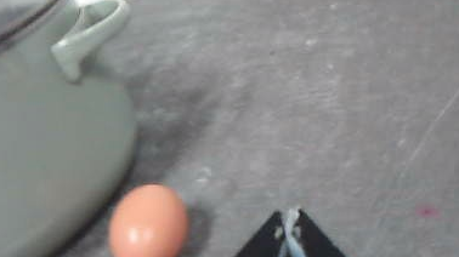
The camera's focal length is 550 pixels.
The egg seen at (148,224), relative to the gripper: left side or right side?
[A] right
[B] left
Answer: [B]
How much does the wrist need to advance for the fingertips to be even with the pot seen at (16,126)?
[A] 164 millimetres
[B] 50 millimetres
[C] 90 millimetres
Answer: [A]
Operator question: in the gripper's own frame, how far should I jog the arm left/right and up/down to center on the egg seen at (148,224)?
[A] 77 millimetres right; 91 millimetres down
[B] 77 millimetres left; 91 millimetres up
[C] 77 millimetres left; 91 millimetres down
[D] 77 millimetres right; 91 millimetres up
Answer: [C]
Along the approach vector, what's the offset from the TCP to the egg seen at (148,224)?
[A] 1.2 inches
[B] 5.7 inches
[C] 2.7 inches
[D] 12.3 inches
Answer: [B]
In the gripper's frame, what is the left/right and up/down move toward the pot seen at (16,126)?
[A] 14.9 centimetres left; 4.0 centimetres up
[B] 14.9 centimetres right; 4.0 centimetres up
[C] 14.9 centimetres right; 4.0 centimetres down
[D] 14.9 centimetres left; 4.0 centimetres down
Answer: [D]
